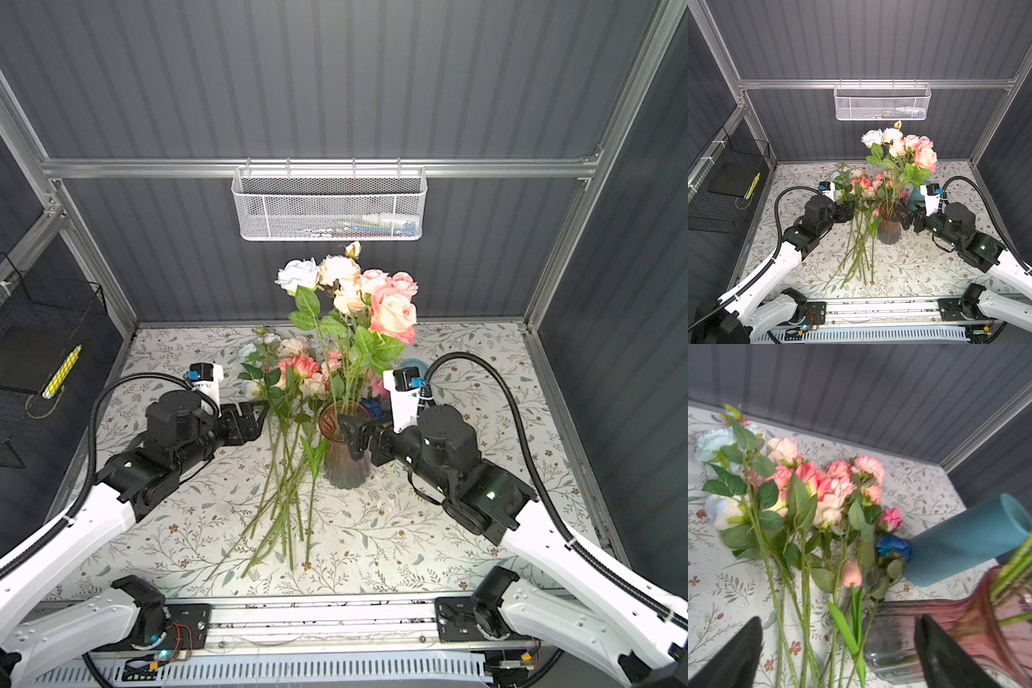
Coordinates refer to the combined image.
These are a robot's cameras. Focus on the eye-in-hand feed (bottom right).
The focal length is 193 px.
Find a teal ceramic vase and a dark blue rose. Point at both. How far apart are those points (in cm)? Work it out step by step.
Teal ceramic vase: at (966, 537), depth ≈ 29.9 cm
Dark blue rose: at (893, 548), depth ≈ 35.8 cm
Difference in the image plane ≈ 9.9 cm
Depth difference = 35.8 − 29.9 = 5.9 cm
Straight-line distance = √(difference in the image plane² + depth difference²) = √(9.9² + 5.9²) = 11.5 cm
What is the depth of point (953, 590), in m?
0.463
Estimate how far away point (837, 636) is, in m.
0.293
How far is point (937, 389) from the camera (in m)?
0.525
